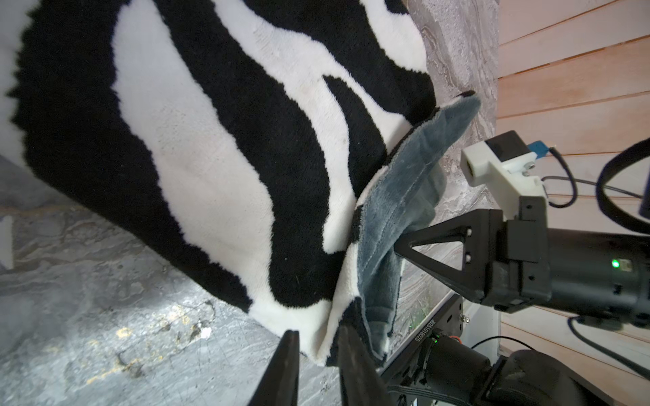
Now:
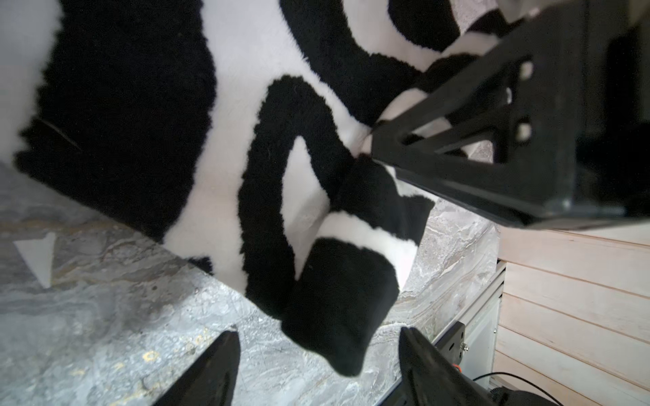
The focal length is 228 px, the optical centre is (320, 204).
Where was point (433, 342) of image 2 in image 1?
[428, 316]
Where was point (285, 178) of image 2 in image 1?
moved
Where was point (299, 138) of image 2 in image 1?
moved
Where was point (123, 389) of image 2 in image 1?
[100, 364]
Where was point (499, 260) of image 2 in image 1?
hidden
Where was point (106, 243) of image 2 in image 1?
[65, 224]
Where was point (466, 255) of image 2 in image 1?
hidden
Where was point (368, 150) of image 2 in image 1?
moved
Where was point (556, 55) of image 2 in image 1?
moved
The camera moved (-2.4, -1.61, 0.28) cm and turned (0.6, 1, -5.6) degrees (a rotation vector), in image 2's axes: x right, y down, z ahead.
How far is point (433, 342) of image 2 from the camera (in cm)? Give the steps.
Same point in image 1: (428, 316)
Lens distortion: small, but non-square pixels can throw off triangulation
Depth by eye ≈ 30.6 cm
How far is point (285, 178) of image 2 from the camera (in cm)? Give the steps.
Same point in image 1: it moved, so can't triangulate
Depth by eye ≈ 12.4 cm
